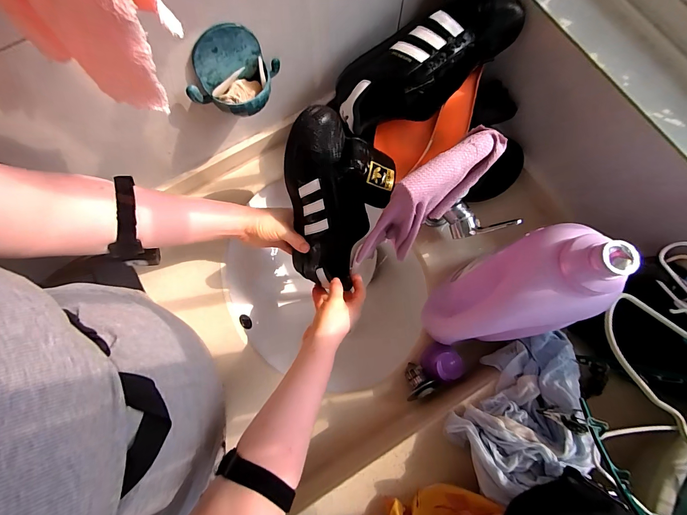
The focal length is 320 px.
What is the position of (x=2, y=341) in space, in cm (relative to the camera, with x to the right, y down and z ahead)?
(-20.8, 5.2, 19.5)

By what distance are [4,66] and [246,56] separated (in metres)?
0.249

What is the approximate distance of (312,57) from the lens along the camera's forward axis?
0.508 meters

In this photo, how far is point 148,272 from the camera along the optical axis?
570mm

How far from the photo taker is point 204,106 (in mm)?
470

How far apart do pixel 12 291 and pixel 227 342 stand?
0.350 m

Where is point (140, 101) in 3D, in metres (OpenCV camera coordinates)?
(-0.168, -0.129, 0.263)

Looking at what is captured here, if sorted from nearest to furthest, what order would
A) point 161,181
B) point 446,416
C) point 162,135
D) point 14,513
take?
point 14,513 < point 446,416 < point 162,135 < point 161,181

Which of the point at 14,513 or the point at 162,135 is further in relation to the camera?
the point at 162,135

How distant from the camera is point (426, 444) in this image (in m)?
0.407

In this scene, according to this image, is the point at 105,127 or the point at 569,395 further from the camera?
the point at 105,127

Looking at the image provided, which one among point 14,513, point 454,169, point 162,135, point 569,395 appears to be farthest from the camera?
point 162,135

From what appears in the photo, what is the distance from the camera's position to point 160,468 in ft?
1.060

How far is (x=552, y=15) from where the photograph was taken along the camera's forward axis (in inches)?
16.10

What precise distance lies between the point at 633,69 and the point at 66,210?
0.674 metres

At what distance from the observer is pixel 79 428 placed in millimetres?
208

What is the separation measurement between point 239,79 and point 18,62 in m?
0.229

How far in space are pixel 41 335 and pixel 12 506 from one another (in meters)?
0.097

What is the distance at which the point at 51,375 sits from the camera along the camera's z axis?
208 mm

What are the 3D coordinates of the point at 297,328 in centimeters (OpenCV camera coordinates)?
(-9.4, 14.3, 64.2)

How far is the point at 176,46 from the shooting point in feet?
1.242

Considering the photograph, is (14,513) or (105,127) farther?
(105,127)

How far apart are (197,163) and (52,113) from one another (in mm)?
210
